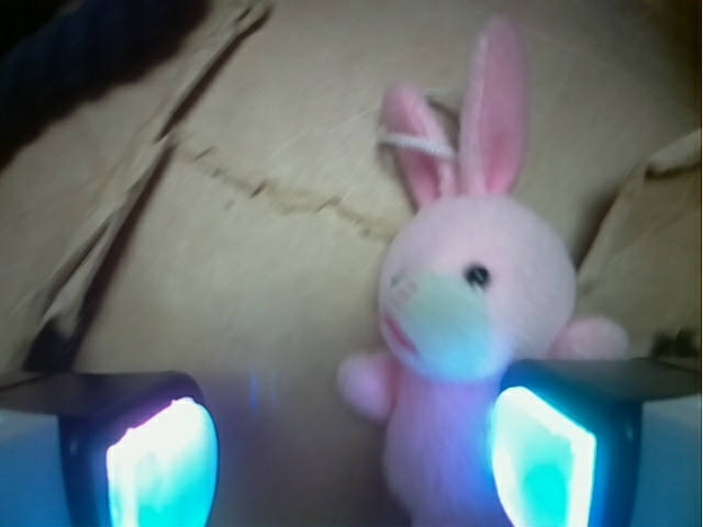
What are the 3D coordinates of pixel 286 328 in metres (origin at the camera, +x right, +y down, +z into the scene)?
(-0.011, 0.014, 0.085)

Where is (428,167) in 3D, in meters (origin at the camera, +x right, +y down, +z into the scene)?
(0.021, -0.022, 0.080)

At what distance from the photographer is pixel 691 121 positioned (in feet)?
0.26

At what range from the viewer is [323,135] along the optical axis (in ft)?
0.28

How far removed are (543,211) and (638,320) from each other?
0.03 meters

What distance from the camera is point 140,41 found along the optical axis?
80 mm

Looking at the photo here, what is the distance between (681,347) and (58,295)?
146 millimetres

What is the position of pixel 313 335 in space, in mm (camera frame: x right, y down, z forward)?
(-5, 16, 85)

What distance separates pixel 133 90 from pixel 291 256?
0.189 ft

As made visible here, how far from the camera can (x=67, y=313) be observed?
8.0 centimetres

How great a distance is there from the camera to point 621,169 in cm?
8.1

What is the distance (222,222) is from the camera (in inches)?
3.40

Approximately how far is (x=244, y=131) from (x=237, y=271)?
0.03 m

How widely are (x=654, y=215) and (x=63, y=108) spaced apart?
5.72 inches

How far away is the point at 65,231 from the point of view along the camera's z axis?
0.09 meters

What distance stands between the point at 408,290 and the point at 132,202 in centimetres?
6.8

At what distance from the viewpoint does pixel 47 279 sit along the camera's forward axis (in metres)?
0.08

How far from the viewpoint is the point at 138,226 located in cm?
8.7
